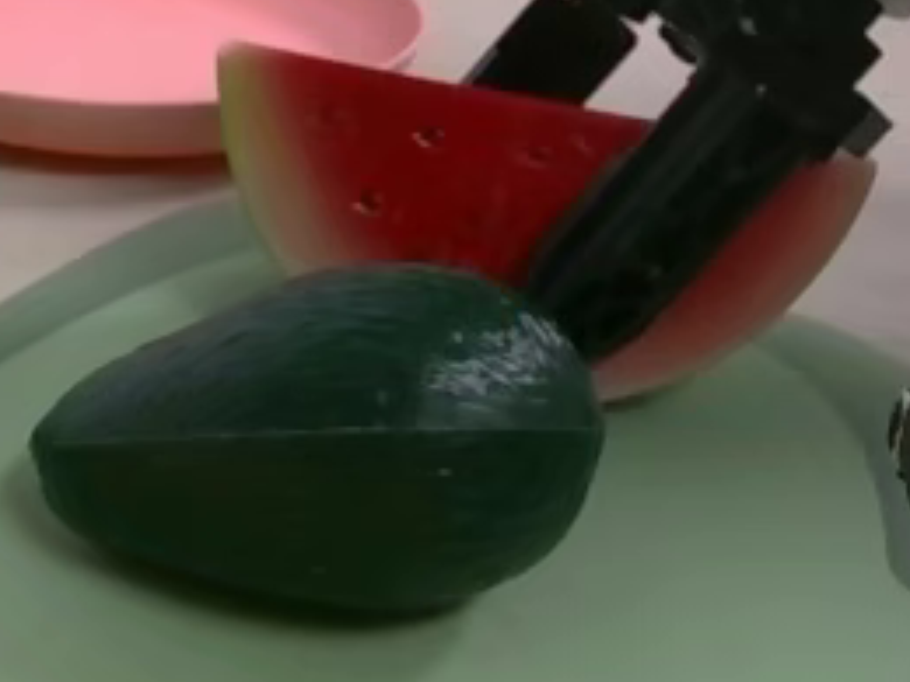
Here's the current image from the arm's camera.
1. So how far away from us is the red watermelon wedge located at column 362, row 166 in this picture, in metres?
The depth is 0.271 metres.
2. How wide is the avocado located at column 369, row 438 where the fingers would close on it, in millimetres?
roughly 54 millimetres
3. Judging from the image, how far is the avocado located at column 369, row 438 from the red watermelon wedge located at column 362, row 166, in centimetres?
Close to 8.2 centimetres.
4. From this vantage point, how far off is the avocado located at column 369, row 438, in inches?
The depth is 8.1 inches.
